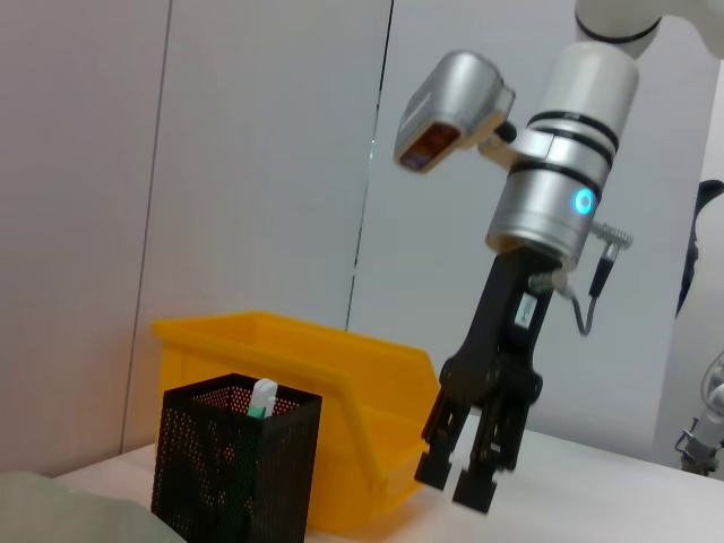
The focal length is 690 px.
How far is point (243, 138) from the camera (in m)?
0.687
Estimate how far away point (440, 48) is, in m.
0.908
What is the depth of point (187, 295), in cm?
64.9
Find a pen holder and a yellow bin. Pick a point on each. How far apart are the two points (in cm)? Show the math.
Pen holder: at (232, 481), depth ≈ 39.2 cm
Yellow bin: at (378, 387), depth ≈ 60.5 cm
Difference in the image plane ≈ 9.2 cm
Depth difference = 60.5 - 39.2 = 21.3 cm
Straight-line distance = √(difference in the image plane² + depth difference²) = √(9.2² + 21.3²) = 23.2 cm
